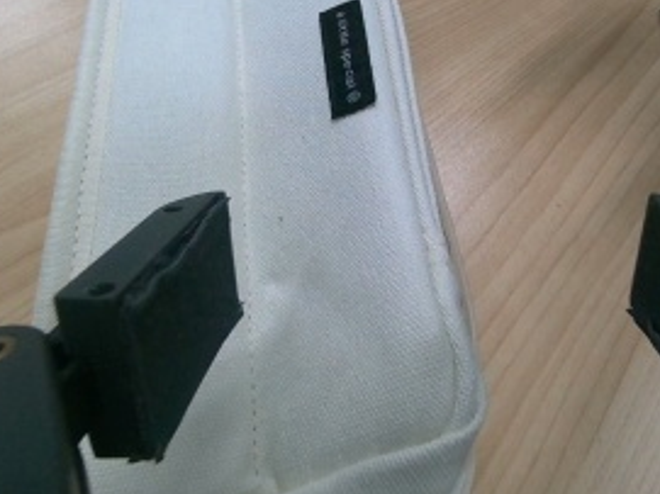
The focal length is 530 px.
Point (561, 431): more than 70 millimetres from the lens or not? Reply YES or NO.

YES.

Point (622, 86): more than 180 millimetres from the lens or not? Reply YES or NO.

YES.

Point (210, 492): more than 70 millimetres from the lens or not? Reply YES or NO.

YES.

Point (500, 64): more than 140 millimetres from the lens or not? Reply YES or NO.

YES.

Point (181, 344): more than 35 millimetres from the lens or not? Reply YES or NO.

YES.

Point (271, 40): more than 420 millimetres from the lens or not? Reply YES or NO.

NO.

